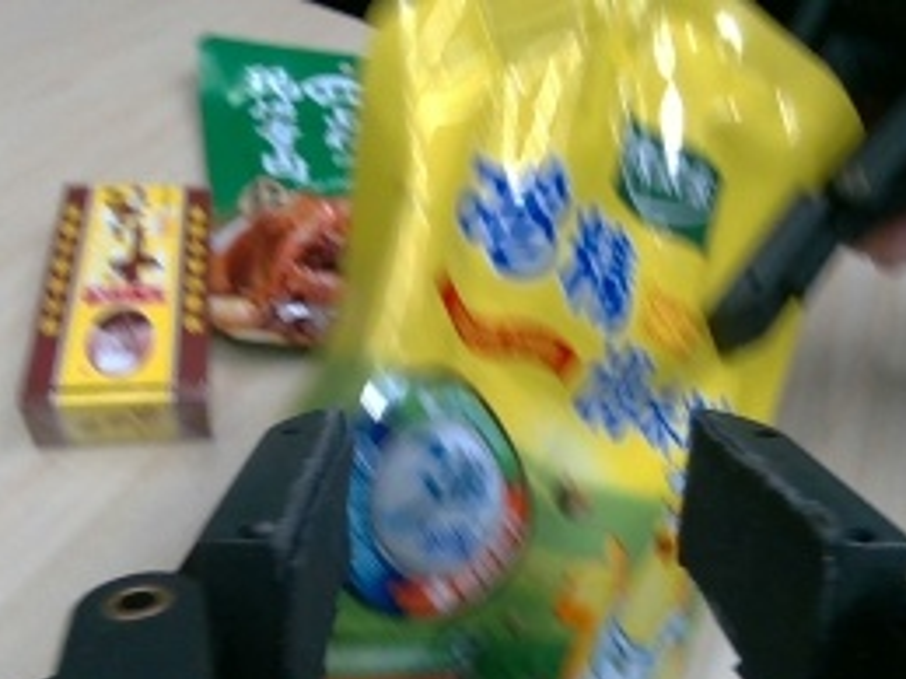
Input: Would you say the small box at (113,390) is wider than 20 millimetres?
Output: yes
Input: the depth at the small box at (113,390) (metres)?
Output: 0.250
